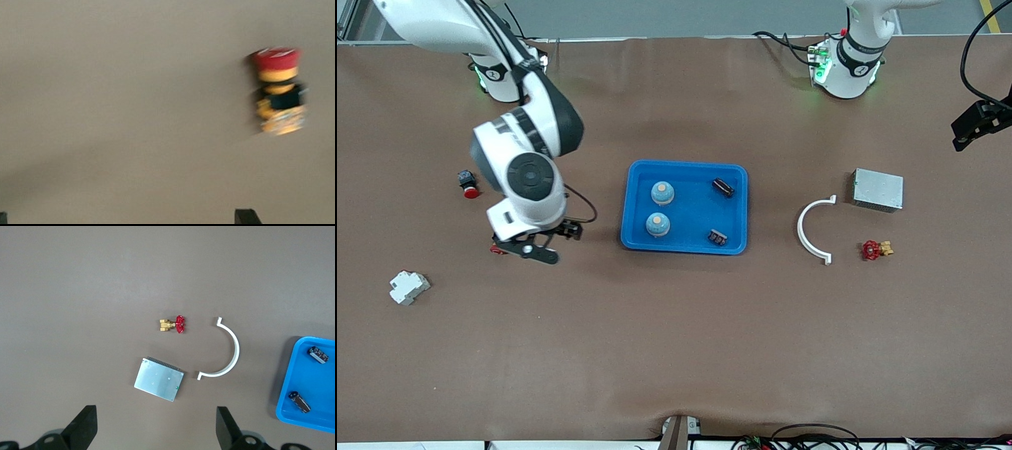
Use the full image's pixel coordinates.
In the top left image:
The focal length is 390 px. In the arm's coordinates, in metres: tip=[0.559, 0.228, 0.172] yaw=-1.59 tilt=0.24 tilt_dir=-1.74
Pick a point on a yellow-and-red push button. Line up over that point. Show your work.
Yellow-and-red push button: pixel (278, 91)
Going straight down, the gripper lands at: (84, 117)
Offset right in the image ≈ 0.175 m
Offset up in the image ≈ 0.015 m
Image right, in the arm's axes = (cos(yaw), sin(yaw)) = (cos(-1.59), sin(-1.59)) = (-0.019, -1.000)
Image up, in the arm's axes = (-sin(yaw), cos(yaw)) = (1.000, -0.019)
Move = offset right × image right + offset up × image up = 0.175 × (-0.019, -1.000) + 0.015 × (1.000, -0.019) = (0.012, -0.175) m
Target = tip + move = (0.559, 0.228) + (0.012, -0.175) = (0.571, 0.053) m
Distance to move = √(0.012² + (-0.175)²) = 0.175 m
Lined up to begin with (within 0.02 m)? 0.175 ≥ 0.02, so no
